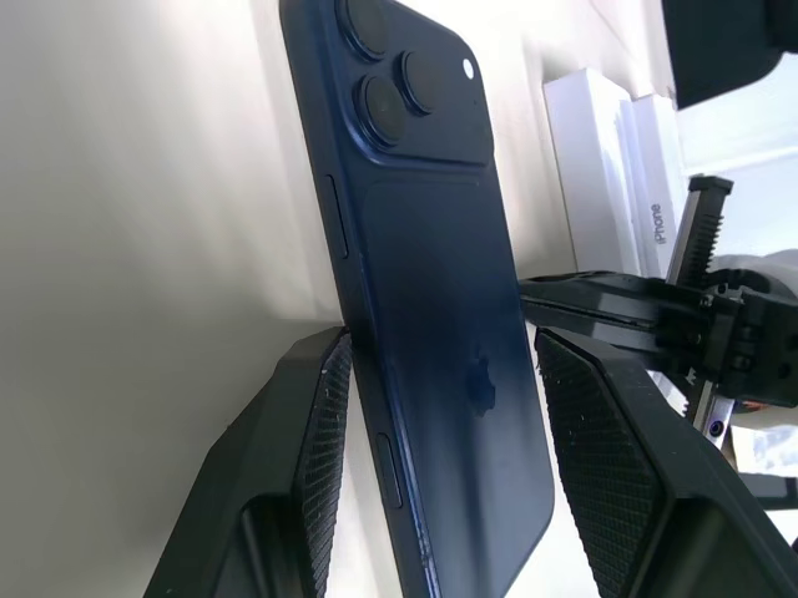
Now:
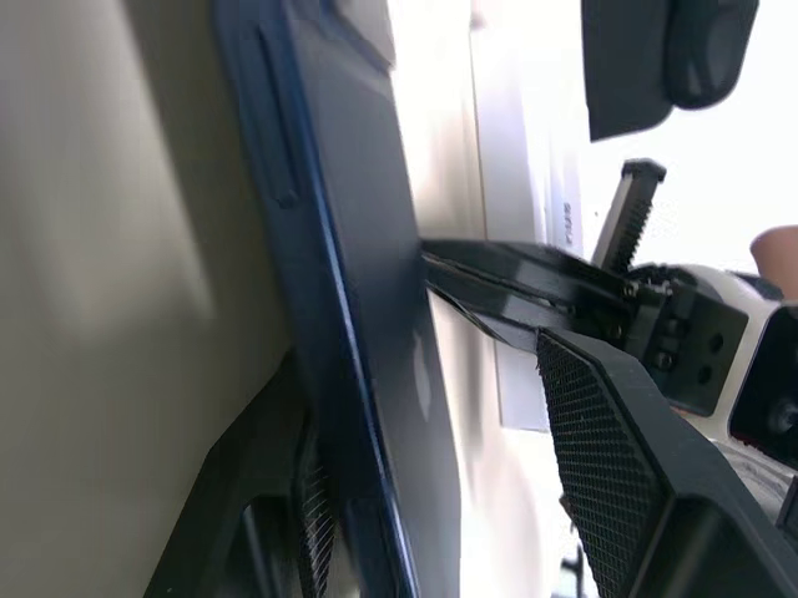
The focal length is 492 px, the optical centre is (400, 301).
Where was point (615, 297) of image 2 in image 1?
[691, 309]
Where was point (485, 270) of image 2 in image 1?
[569, 304]
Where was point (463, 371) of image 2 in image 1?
hidden
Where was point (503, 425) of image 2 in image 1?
hidden
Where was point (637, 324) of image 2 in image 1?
[716, 329]
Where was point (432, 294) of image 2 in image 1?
[526, 325]
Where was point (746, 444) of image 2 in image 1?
out of view
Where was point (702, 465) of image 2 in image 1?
on the gripper
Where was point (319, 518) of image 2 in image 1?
on the gripper
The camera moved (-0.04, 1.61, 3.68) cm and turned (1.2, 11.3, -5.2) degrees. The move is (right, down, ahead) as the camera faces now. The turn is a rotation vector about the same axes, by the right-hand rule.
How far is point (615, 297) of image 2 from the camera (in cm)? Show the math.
In image 1: (691, 309)
Lens distortion: small
Without the rotation = (691, 309) rotated by (-1.2, -11.3, 5.2) degrees = (571, 338)
Parallax in x = 571 − 615 = -44 px
Pixels from centre = 571 − 400 = 171 px
Depth = (focal length × move right − pixels from centre × move ahead) ÷ parallax = (492 × (-0.04) − 171 × 3.68) ÷ (-44) = (-19.68 − 629.28) ÷ (-44) = -648.96 ÷ (-44) = 14.7 cm
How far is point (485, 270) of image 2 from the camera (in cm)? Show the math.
In image 1: (569, 304)
Lens distortion: small
Without the rotation = (569, 304) rotated by (-1.2, -11.3, 5.2) degrees = (465, 324)
Parallax in y = 324 − 270 = 54 px
Pixels from centre = 324 − 301 = 23 px
Depth = (focal length × move down − pixels from centre × move ahead) ÷ parallax = (492 × 1.61 − 23 × 3.68) ÷ 54 = (792.12 − 84.64) ÷ 54 = 707.48 ÷ 54 = 13.1 cm
